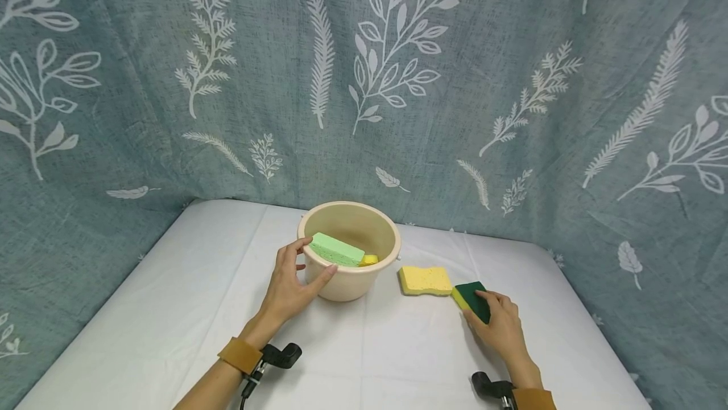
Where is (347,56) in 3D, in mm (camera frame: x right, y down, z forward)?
(-14, -279, 478)

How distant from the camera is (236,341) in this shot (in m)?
0.383

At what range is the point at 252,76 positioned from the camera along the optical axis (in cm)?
52.7

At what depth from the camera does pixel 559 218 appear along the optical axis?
697 millimetres

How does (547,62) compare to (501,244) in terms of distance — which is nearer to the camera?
(547,62)

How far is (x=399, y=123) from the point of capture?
559mm

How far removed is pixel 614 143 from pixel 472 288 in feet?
1.381

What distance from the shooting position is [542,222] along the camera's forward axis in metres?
0.769

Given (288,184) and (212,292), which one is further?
(288,184)

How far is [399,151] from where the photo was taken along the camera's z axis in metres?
0.604

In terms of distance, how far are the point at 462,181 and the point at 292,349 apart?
54.3 centimetres

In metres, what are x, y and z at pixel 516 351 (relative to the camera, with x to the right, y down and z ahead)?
(0.265, 0.269, 0.463)

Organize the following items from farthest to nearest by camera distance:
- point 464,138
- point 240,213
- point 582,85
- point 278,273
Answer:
point 240,213, point 464,138, point 582,85, point 278,273

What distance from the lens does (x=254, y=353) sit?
0.375 metres

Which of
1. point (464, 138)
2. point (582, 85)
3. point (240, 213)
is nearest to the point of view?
point (582, 85)

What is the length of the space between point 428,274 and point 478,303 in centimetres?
11.8

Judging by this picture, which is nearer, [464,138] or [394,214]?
[464,138]

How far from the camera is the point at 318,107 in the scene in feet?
1.881

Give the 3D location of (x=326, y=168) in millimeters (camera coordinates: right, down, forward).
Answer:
(-69, -97, 684)

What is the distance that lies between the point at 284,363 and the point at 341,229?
0.957 ft

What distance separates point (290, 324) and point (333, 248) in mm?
172

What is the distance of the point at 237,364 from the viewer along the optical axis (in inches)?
14.19

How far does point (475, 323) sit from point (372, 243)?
263mm
